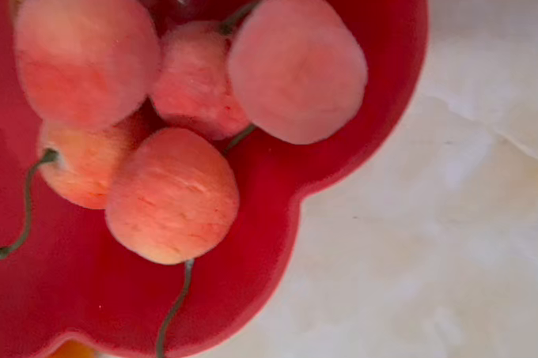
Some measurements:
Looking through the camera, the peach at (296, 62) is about 14 cm away.
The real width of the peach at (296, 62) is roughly 4 cm.
